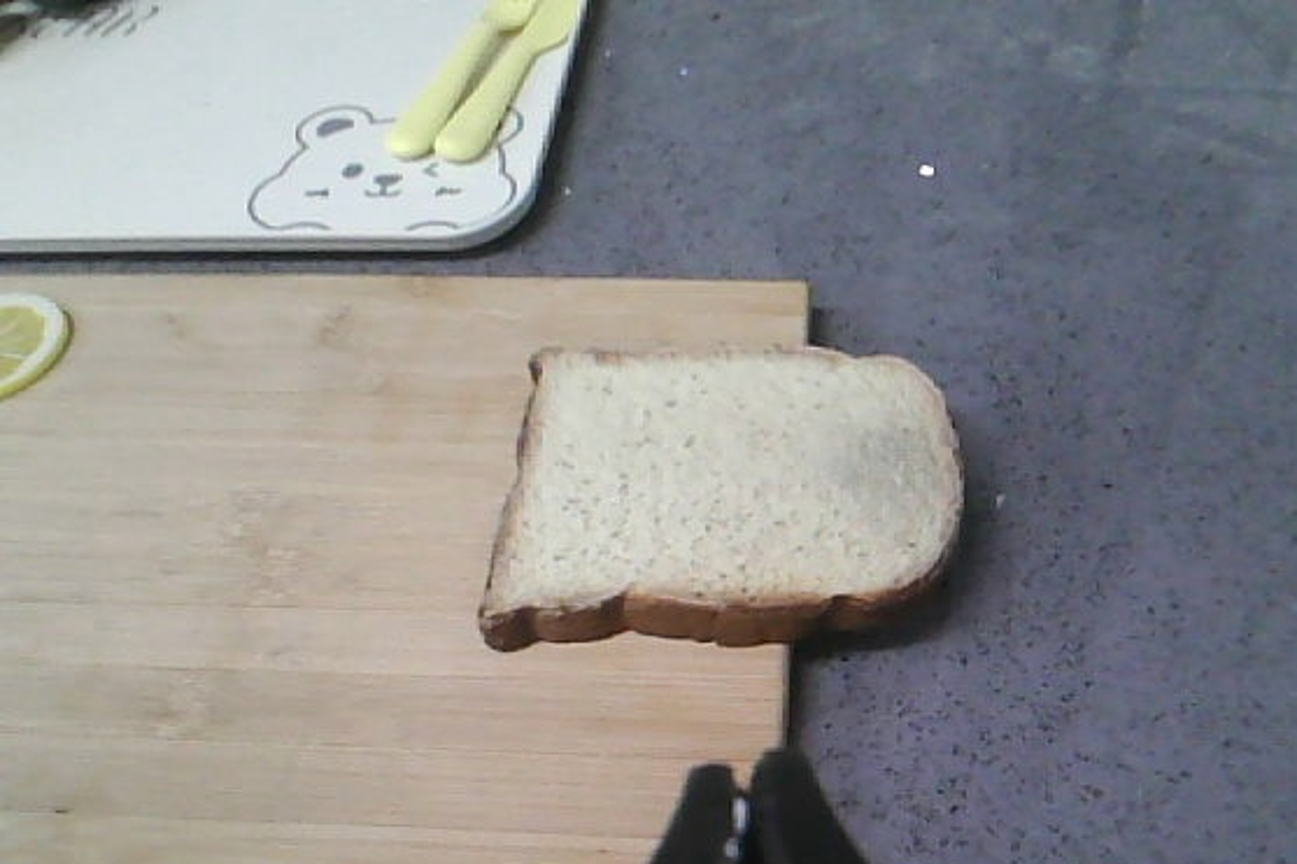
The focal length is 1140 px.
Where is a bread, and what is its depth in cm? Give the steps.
Position in the image: (723, 494)
Edges: (507, 499), (961, 495)
Size in pixels = √((961 - 507)² + (499 - 495)²) = 454 px
Physical size ≈ 13.6 cm
Distance = focal length · physical size / size in pixels = 1140 · 13.6 / 454 = 34.1 cm
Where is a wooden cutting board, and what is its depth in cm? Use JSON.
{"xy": [261, 711], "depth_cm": 32.5}
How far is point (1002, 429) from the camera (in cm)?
39.5
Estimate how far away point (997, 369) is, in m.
0.413
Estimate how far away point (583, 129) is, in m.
0.519
